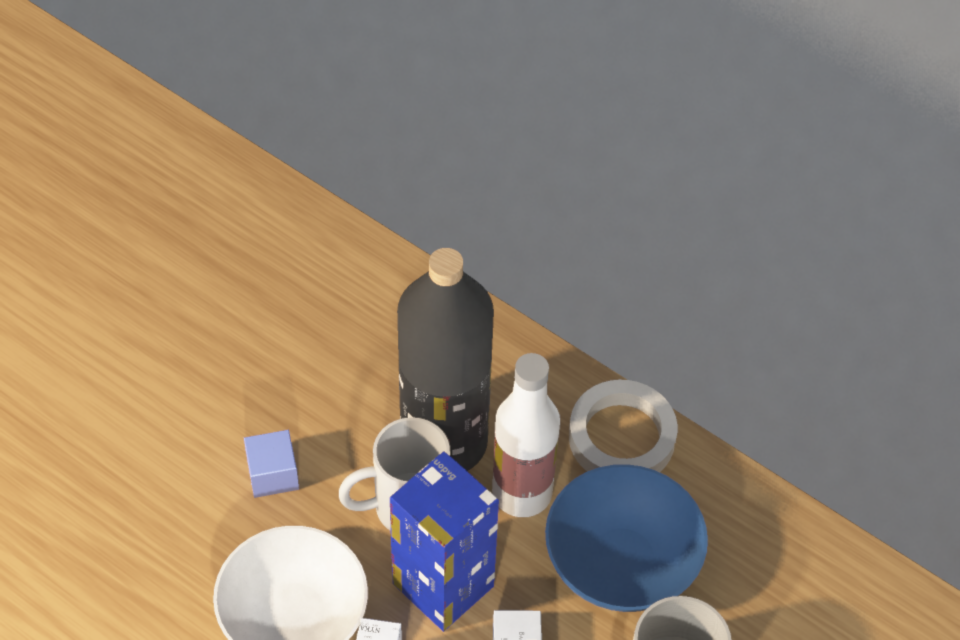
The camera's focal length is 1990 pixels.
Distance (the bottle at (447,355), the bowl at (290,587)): 0.29m
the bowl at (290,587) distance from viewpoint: 1.91m
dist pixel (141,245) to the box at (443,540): 0.57m
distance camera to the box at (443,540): 1.74m
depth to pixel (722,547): 1.94m
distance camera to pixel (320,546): 1.90m
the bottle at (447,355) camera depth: 1.79m
